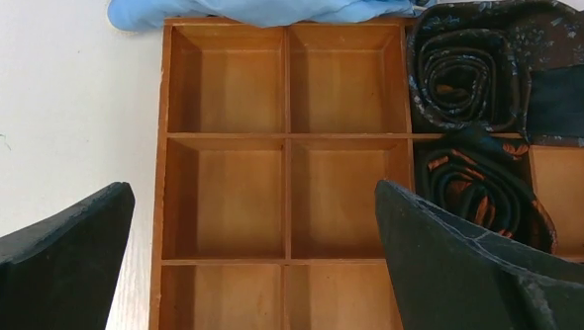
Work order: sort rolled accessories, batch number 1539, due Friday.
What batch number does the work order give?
The work order gives batch number 1539.
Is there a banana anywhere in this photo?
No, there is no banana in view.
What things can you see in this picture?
There is a wooden organiser with square compartments, some dark patterned rolled fabric, a light blue item at the top, a pale surface and two black gripper fingers.
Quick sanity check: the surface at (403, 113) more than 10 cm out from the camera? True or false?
True.
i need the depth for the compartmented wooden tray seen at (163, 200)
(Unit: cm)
28.2 cm.
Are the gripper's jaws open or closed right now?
Wide open
